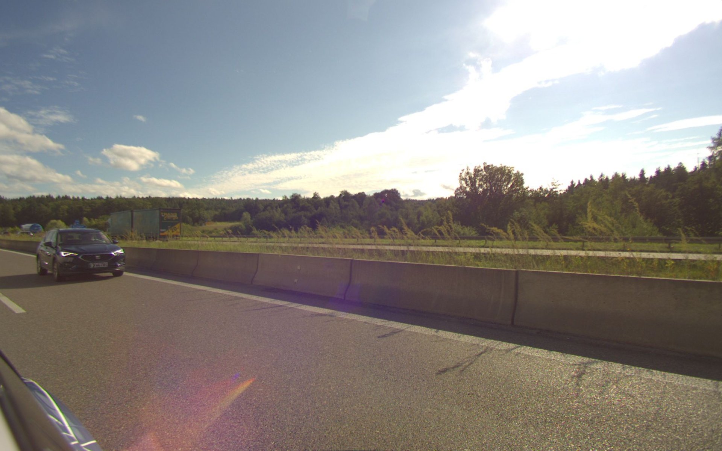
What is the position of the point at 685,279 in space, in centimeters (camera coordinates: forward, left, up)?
(460, -404, -66)

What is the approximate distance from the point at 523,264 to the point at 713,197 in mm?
64401

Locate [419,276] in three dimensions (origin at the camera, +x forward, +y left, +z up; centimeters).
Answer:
(705, -121, -96)

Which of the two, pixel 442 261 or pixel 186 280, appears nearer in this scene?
pixel 442 261

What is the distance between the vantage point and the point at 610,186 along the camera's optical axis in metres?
64.2

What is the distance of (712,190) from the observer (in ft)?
163

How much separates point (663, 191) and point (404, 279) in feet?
200

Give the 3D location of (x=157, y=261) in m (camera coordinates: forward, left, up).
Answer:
(14.88, 7.84, -1.43)

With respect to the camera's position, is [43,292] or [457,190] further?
[457,190]

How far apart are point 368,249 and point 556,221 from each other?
62.9 meters

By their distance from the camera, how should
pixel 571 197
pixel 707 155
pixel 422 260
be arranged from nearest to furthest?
1. pixel 422 260
2. pixel 571 197
3. pixel 707 155

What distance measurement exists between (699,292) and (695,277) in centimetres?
54

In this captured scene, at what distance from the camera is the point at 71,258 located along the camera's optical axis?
12021 millimetres

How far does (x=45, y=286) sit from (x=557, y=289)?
1295 centimetres

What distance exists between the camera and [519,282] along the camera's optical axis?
5874mm

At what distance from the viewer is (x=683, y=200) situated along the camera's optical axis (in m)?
53.0

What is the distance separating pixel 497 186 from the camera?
66257 mm

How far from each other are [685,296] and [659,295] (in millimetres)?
260

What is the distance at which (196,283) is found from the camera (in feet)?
35.2

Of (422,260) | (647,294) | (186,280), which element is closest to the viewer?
(647,294)

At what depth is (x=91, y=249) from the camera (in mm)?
12428

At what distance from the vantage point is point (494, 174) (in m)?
64.7

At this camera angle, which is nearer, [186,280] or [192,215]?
[186,280]
